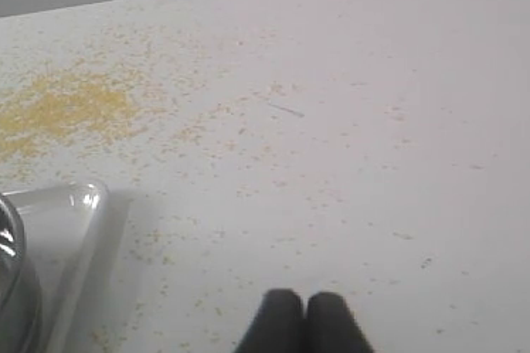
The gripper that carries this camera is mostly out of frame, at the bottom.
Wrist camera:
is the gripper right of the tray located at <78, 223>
Yes
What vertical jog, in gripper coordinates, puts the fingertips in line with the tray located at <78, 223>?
Down 11.7 centimeters
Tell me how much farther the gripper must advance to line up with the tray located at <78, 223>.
28.9 centimeters
